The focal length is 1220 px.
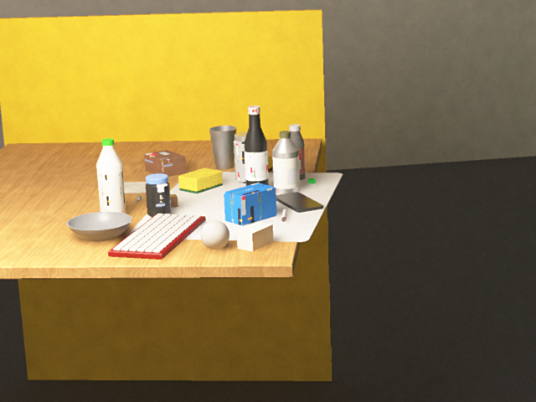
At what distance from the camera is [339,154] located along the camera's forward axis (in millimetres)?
6719

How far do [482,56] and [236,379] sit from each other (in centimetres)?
322.2

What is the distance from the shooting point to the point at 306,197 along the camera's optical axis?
3.127 m

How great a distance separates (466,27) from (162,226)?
4.082m

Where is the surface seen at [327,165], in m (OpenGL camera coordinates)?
(0.331, 0.197, -6.727)

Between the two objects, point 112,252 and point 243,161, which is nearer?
point 112,252

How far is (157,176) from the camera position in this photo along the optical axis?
9.912 ft

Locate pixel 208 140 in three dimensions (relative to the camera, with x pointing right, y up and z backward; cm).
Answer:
(-18.7, 19.2, -384.9)

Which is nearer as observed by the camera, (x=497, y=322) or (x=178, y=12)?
(x=497, y=322)

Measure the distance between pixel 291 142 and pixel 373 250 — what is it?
2.233m

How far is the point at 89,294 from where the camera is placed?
403.3 cm

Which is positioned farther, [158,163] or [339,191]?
[339,191]

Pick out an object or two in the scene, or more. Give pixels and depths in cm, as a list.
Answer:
- ball (214, 234): 272.9 cm
- keyboard (157, 236): 281.9 cm

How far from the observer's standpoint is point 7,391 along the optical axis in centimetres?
405.5

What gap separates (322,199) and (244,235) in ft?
1.438

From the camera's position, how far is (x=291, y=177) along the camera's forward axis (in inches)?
125.25

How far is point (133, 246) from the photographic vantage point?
9.030 feet

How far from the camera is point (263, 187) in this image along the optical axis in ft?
9.798
